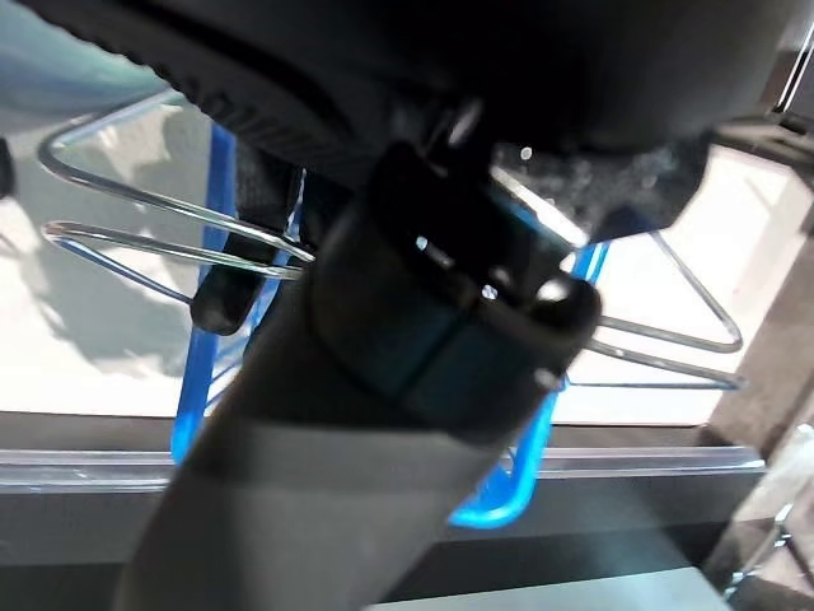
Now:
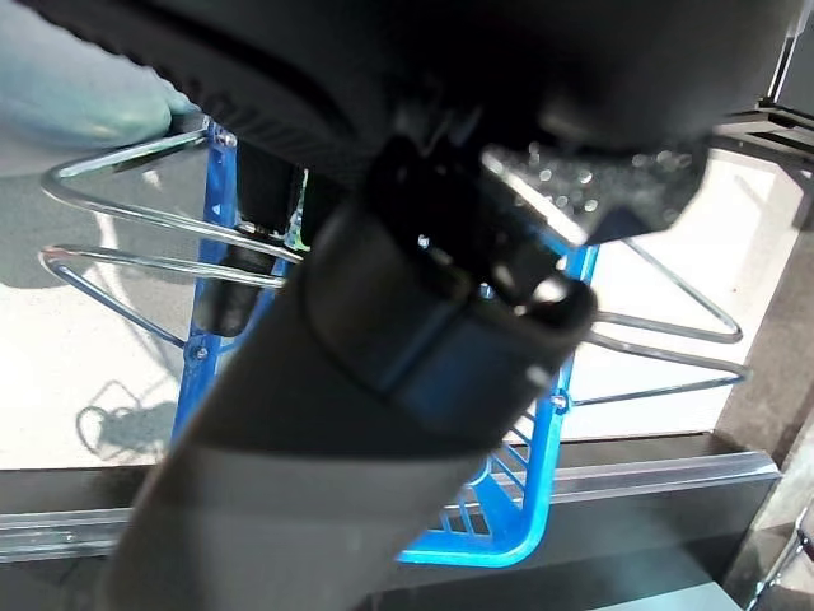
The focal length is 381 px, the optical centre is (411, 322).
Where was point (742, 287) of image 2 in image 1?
[744, 288]
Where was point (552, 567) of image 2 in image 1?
[536, 538]
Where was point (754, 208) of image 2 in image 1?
[763, 211]
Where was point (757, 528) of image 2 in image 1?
[738, 520]
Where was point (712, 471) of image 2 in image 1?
[698, 462]
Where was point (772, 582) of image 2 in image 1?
[750, 572]
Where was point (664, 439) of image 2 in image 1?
[655, 430]
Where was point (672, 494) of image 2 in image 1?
[655, 480]
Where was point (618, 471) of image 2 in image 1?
[606, 455]
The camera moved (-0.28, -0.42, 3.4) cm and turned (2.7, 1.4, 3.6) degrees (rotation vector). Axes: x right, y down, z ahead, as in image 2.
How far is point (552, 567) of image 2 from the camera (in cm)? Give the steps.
Same point in image 1: (536, 538)
Lens distortion: small
Without the rotation = (536, 538) rotated by (-2.7, -1.4, -3.6) degrees = (543, 552)
Parallax in y = 552 - 567 = -15 px
Pixels from centre = 552 - 322 = 230 px
Depth = (focal length * move down - pixels from centre * move ahead) / parallax = (381 * (-0.42) - 230 * 3.4) / (-15) = (-160.02 - 782) / (-15) = -942.02 / (-15) = 62.8 cm
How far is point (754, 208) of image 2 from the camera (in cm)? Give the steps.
Same point in image 1: (763, 211)
Lens distortion: small
Without the rotation = (763, 211) rotated by (-2.7, -1.4, -3.6) degrees = (735, 212)
Parallax in x = 735 - 754 = -19 px
Pixels from centre = 735 - 411 = 324 px
Depth = (focal length * move right - pixels from centre * move ahead) / parallax = (381 * (-0.28) - 324 * 3.4) / (-19) = (-106.68 - 1101.6) / (-19) = -1208.28 / (-19) = 63.6 cm
